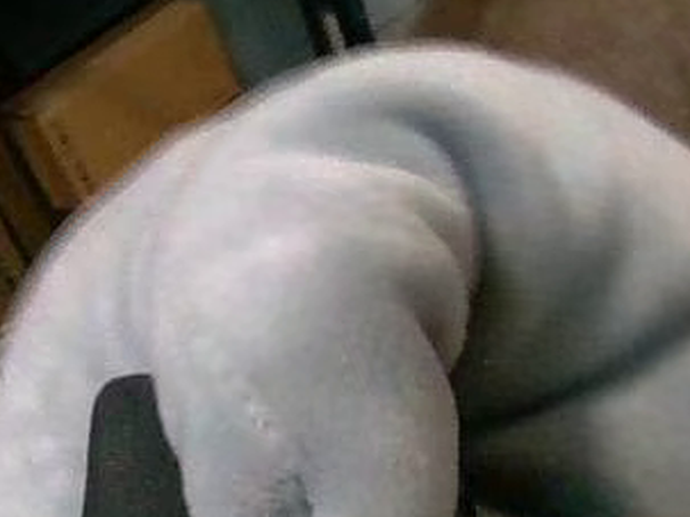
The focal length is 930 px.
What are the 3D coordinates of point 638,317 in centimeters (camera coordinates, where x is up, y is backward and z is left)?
(-0.6, -8.8, -2.6)

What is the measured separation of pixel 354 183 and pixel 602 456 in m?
0.036

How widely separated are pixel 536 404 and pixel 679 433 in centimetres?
1.2

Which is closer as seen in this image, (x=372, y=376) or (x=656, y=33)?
(x=372, y=376)

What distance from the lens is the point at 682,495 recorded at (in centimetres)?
8.7

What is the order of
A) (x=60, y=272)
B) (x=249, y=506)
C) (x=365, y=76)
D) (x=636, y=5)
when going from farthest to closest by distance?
(x=636, y=5) > (x=60, y=272) > (x=365, y=76) > (x=249, y=506)

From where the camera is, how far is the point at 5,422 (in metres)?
0.108

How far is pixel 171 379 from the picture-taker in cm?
6.3

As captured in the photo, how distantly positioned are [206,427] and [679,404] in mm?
48

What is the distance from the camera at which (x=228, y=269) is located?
65mm

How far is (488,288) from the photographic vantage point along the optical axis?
0.276 ft

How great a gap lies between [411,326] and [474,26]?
0.517 m

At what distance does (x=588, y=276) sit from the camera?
8.6 centimetres

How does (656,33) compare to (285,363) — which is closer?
(285,363)

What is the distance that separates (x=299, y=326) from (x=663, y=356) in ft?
0.138

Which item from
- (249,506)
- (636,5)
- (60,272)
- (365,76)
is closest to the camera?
(249,506)

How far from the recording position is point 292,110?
0.085m

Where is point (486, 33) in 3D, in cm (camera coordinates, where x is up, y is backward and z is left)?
(12.5, -55.5, -7.7)

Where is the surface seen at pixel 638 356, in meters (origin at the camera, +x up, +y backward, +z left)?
(-0.009, -0.088, -0.026)

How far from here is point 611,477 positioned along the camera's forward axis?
0.088 meters

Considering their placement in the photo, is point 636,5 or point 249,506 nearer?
point 249,506

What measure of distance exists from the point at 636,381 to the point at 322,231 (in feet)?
0.125

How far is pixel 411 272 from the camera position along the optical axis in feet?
0.220
